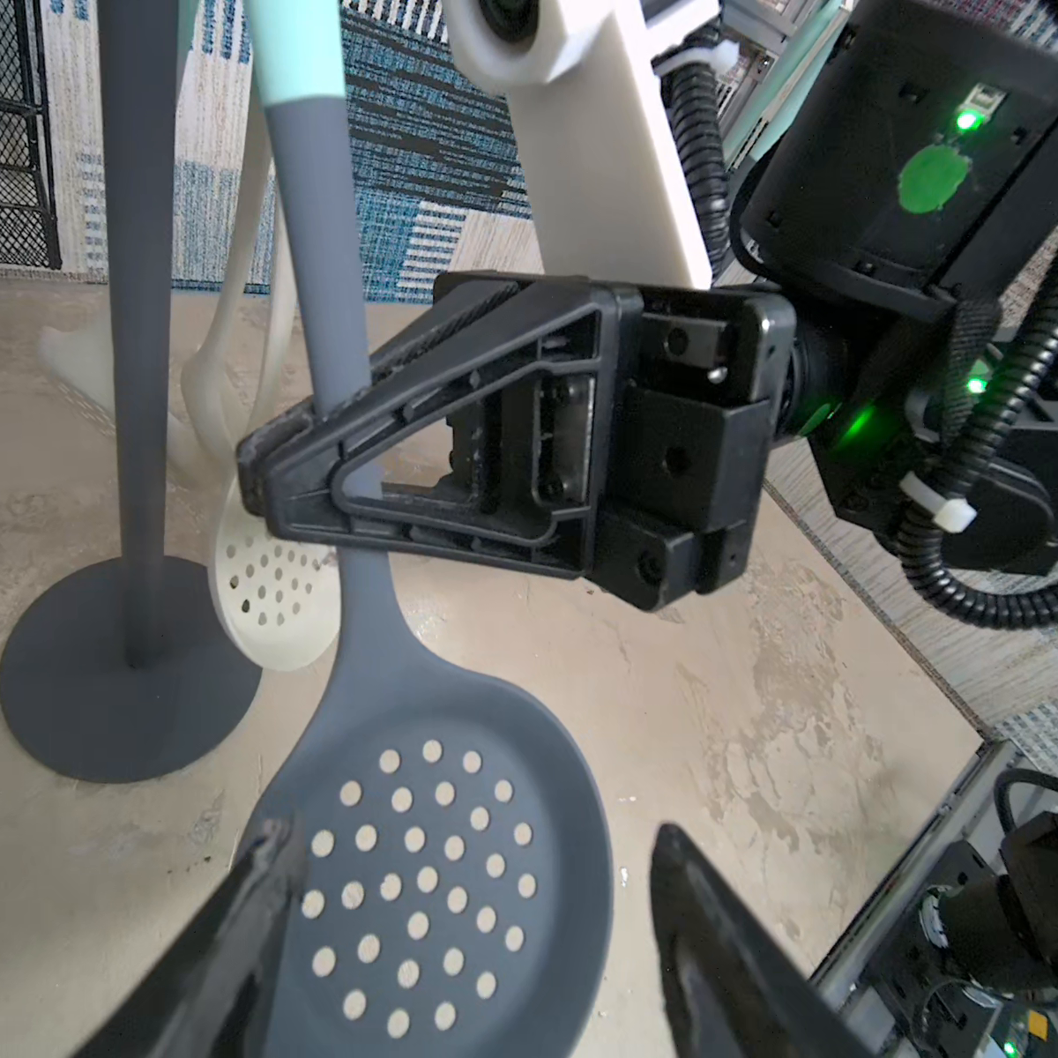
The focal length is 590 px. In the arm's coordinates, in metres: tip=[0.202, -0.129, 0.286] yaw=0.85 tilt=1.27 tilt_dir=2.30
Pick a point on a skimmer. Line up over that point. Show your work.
Skimmer: at (453, 705)
Going straight down, the gripper lands at: (259, 1037)
Offset right in the picture ≈ 0.006 m
Offset up in the picture ≈ 0.039 m
Picture right, in the arm's axes = (cos(yaw), sin(yaw)) = (cos(0.85), sin(0.85)) = (0.660, 0.751)
Picture up, in the arm's axes = (-sin(yaw), cos(yaw)) = (-0.751, 0.660)
Move = offset right × picture right + offset up × picture up = 0.006 × (0.660, 0.751) + 0.039 × (-0.751, 0.660) = (-0.025, 0.030) m
Goal = tip + move = (0.202, -0.129) + (-0.025, 0.030) = (0.177, -0.099) m
Length of the move = √((-0.025)² + 0.030²) = 0.039 m
Lined up before the move (within 0.02 m)? 0.039 ≥ 0.02, so no
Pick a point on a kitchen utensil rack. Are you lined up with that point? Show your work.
Kitchen utensil rack: at (139, 365)
Going straight down, the gripper lands at: (259, 1037)
Offset right in the picture ≈ -0.103 m
Offset up in the picture ≈ 0.145 m
Picture right, in the arm's axes = (cos(yaw), sin(yaw)) = (cos(0.85), sin(0.85)) = (0.660, 0.751)
Picture up, in the arm's axes = (-sin(yaw), cos(yaw)) = (-0.751, 0.660)
Move = offset right × picture right + offset up × picture up = -0.103 × (0.660, 0.751) + 0.145 × (-0.751, 0.660) = (-0.177, 0.018) m
Goal = tip + move = (0.202, -0.129) + (-0.177, 0.018) = (0.025, -0.111) m
Length of the move = √((-0.177)² + 0.018²) = 0.178 m
Lined up (within 0.02 m)? 0.178 ≥ 0.02, so no
